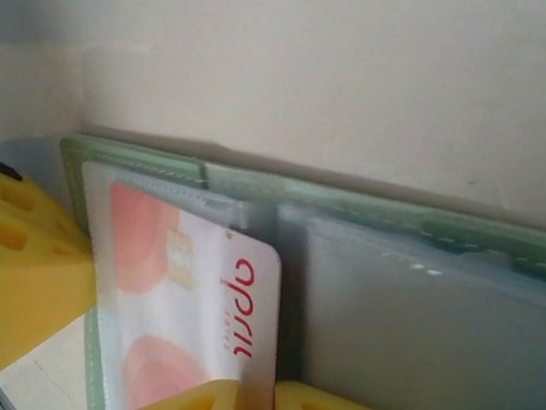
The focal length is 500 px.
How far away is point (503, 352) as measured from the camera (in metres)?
0.068

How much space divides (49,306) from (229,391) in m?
0.061

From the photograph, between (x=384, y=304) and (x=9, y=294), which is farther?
(x=9, y=294)

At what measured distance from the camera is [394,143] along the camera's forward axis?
2.90 inches

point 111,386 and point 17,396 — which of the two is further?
point 17,396

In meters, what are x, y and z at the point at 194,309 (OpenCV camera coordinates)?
(-0.016, 0.021, 0.100)

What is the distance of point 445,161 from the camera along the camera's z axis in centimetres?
6.9

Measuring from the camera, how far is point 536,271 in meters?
0.064

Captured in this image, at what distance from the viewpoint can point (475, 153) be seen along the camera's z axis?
2.62 inches

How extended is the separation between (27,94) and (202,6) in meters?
0.083

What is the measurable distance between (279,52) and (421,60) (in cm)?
2.5

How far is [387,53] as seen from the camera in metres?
0.071

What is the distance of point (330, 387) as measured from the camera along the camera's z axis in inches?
3.50

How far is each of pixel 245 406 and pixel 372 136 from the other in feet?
0.182

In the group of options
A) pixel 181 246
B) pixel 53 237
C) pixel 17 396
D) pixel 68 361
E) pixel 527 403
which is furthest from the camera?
pixel 17 396

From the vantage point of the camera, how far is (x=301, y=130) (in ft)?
0.276

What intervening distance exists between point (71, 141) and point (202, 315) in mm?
67

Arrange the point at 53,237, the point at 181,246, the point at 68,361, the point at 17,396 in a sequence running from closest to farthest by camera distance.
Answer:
the point at 181,246 < the point at 53,237 < the point at 68,361 < the point at 17,396

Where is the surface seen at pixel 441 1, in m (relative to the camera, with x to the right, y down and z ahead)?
(0.021, -0.026, 0.065)

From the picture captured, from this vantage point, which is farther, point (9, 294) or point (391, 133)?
point (9, 294)

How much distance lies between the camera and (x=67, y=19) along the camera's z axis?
123mm

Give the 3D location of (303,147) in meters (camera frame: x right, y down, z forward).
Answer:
(0.005, -0.010, 0.085)
